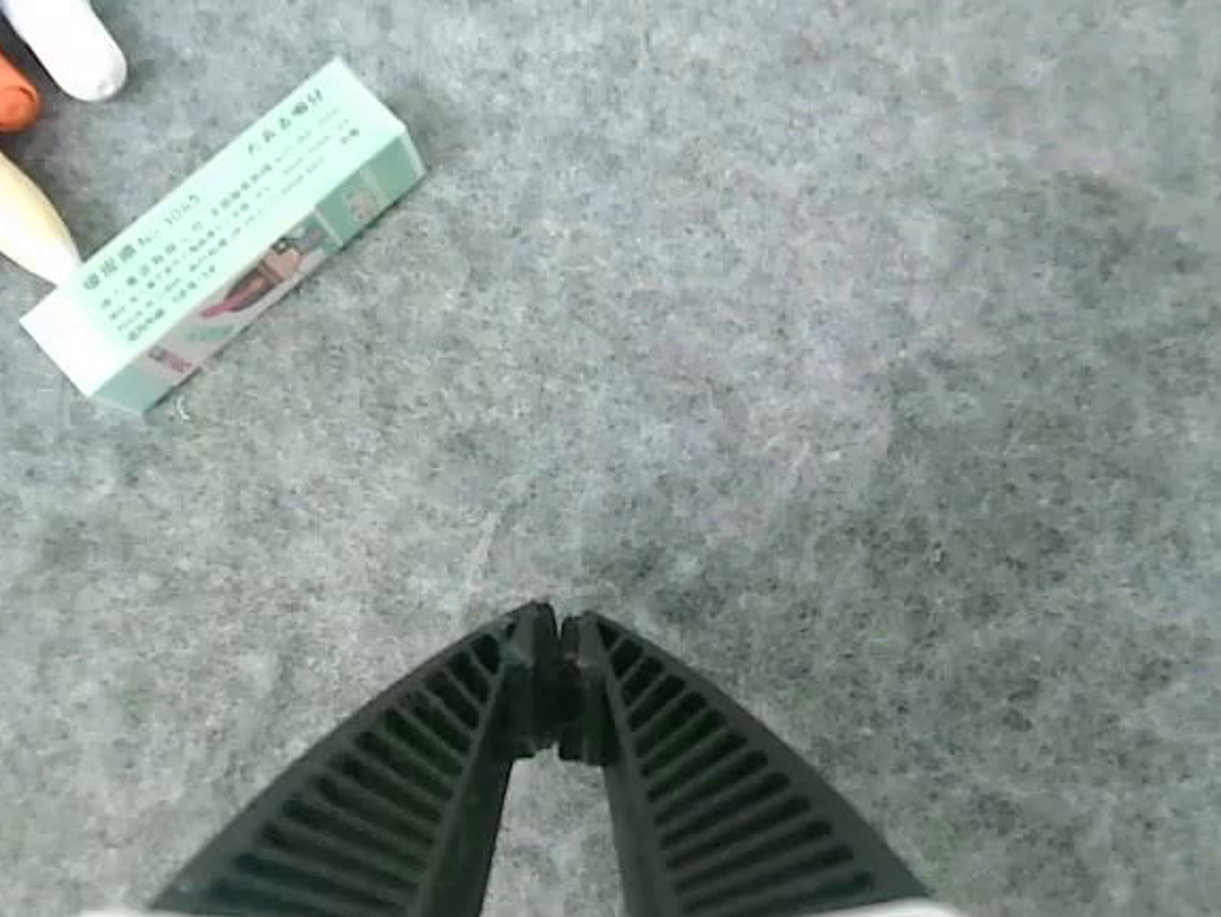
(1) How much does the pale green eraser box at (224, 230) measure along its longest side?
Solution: ~0.058 m
